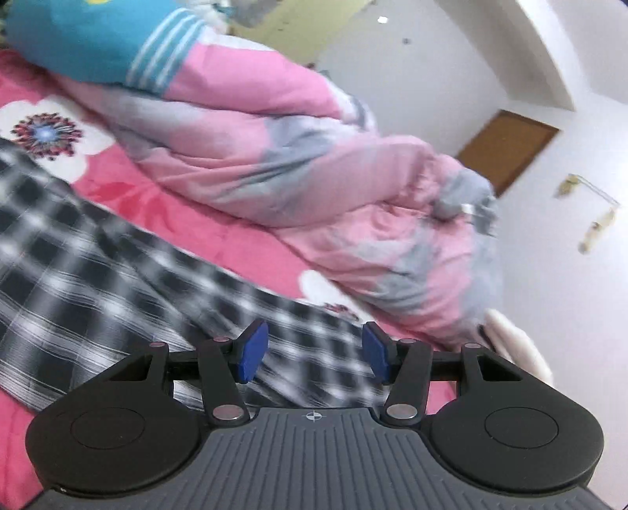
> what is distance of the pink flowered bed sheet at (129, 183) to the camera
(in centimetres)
35.9 centimetres.
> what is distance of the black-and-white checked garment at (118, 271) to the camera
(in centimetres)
25.1 centimetres.
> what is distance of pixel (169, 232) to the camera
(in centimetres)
36.4 centimetres.
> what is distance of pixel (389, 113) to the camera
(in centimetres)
228.7 centimetres.
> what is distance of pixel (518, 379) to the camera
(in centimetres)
6.7 centimetres.
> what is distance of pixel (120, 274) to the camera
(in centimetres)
25.1 centimetres.
